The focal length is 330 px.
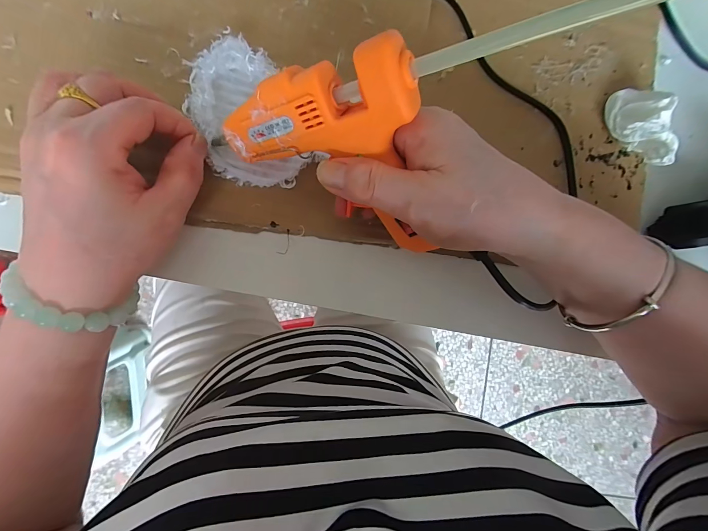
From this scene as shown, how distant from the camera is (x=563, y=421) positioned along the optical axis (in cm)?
109.6

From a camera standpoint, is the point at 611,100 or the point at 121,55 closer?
the point at 121,55

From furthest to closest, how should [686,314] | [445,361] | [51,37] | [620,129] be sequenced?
[445,361]
[620,129]
[51,37]
[686,314]

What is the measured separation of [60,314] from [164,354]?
272 millimetres

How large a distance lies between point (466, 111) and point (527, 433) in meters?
1.175

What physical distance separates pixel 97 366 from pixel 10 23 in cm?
21.7

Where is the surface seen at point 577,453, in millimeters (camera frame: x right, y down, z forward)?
(738, 619, 1102)

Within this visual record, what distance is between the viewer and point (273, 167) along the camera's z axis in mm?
225

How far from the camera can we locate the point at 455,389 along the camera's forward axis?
1053 millimetres

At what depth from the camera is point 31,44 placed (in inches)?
8.20

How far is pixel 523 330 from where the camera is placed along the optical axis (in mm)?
264

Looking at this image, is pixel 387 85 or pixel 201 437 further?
pixel 201 437

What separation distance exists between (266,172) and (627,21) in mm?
312

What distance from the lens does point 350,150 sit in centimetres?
16.7

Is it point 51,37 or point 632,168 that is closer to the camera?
point 51,37

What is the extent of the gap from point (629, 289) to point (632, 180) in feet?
0.498

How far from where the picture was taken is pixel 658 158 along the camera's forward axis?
9.61 inches

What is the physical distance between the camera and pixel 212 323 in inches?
15.94

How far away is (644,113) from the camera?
24.7 centimetres

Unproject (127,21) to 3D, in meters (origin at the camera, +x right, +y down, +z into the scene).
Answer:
(-0.146, -0.157, 0.215)

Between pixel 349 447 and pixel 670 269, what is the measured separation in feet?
0.621

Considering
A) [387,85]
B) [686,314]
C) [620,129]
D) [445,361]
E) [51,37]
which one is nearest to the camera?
[387,85]

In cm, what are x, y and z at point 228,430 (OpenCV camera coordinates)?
(-6.4, 8.5, 17.1)
